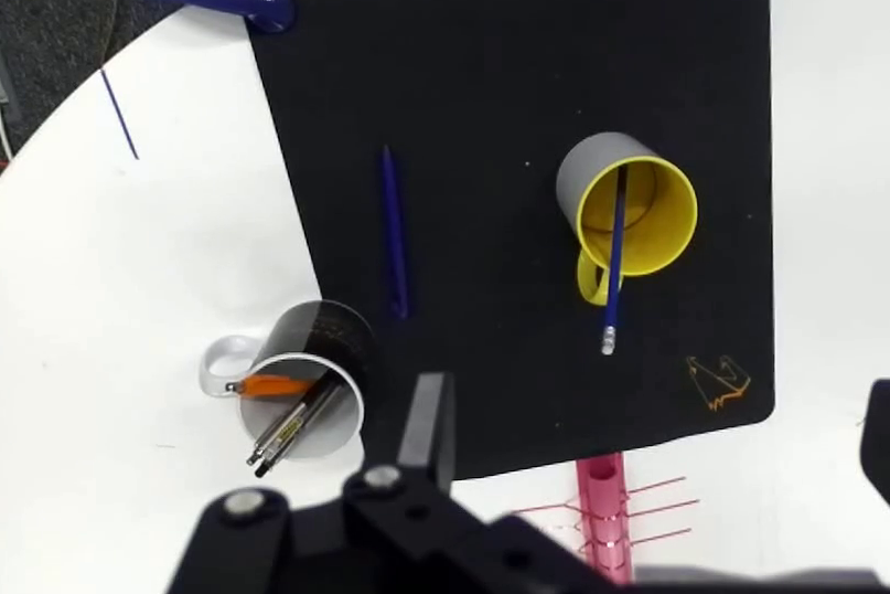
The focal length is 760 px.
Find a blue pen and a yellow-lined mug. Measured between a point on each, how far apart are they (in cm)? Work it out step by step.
Blue pen: at (389, 168), depth ≈ 56.3 cm
Yellow-lined mug: at (658, 209), depth ≈ 56.7 cm
Gap in the image plane ≈ 20.4 cm
Depth gap = 56.7 − 56.3 = 0.4 cm
Straight-line distance = √(gap in the image plane² + depth gap²) = √(20.4² + 0.4²) = 20.4 cm
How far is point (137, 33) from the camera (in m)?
1.254
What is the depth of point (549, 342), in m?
0.638
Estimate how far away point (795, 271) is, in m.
0.634
